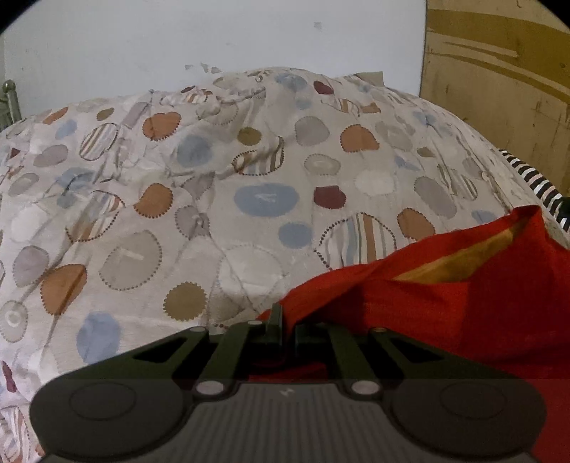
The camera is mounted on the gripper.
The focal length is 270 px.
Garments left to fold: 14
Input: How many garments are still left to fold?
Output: 14 garments
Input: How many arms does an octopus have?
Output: Eight
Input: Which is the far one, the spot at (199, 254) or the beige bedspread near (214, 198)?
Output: the beige bedspread near (214, 198)
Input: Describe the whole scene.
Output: A bed with a pale cover printed with spots and leaf-like shapes fills most of the view, with a pale wall behind it and a brown wooden panel at the upper right. A bunched-up red cloth lies on the bed at the right and in the foreground. Two dark gripper fingers come in from the bottom edge.
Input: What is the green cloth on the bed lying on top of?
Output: The cloth is red, and it's on a patterned bed cover.
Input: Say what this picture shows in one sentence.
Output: A black gripper is reaching over a bed with a patterned cover and a crumpled red cloth lying on it.
